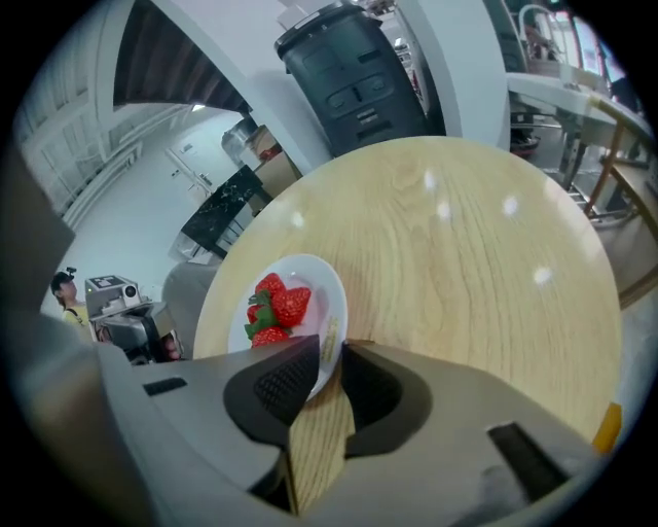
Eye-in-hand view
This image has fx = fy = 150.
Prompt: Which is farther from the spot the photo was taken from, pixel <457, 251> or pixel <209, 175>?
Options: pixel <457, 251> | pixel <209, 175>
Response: pixel <209, 175>

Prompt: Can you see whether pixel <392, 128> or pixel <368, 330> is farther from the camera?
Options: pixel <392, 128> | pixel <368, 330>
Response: pixel <392, 128>

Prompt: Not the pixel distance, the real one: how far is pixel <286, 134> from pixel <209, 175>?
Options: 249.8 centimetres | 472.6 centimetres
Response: 249.8 centimetres

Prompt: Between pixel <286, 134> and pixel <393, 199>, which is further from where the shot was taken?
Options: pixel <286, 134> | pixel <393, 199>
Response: pixel <286, 134>

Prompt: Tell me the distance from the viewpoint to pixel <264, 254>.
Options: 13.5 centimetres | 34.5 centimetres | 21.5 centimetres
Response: 21.5 centimetres

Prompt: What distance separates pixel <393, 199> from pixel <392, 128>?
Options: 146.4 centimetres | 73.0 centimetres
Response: 73.0 centimetres

